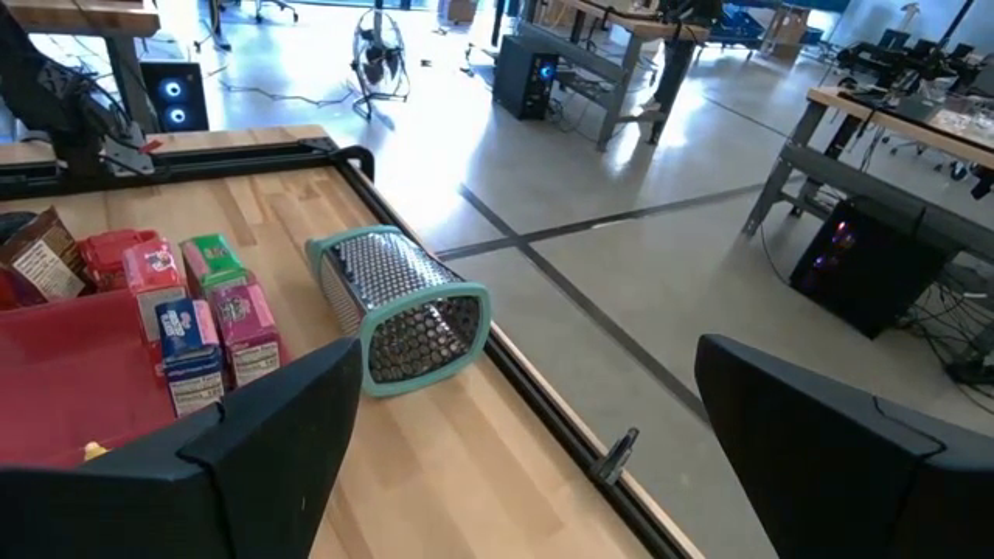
Q: The grater at (x=381, y=278) sideways from the fingers: how far? Tell me briefly.
A: My estimate is 0.129 meters to the left.
Q: Tell me how much farther the gripper must advance to line up with the grater at (x=381, y=278). Tell me briefly.
A: Close to 0.395 meters.
